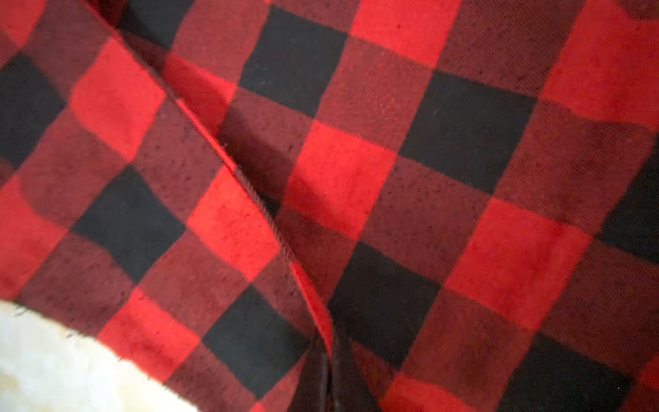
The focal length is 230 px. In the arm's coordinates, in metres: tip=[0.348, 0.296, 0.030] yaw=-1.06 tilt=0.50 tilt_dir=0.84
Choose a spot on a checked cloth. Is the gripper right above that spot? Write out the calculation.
Checked cloth: pixel (338, 170)
Where the gripper would land: (327, 328)
Error right in the image ≈ 0.005 m
Error up in the image ≈ 0.065 m
Image right, in the arm's axes = (cos(yaw), sin(yaw)) = (cos(-1.06), sin(-1.06)) = (0.489, -0.872)
Image up, in the arm's axes = (-sin(yaw), cos(yaw)) = (0.872, 0.489)
Move = error right · image right + error up · image up = 0.005 · (0.489, -0.872) + 0.065 · (0.872, 0.489) = (0.059, 0.027) m
Goal = tip + move = (0.348, 0.296) + (0.059, 0.027) = (0.407, 0.323) m
Distance to move = √(0.059² + 0.027²) = 0.065 m
Lined up (within 0.02 m)? 0.065 ≥ 0.02, so no
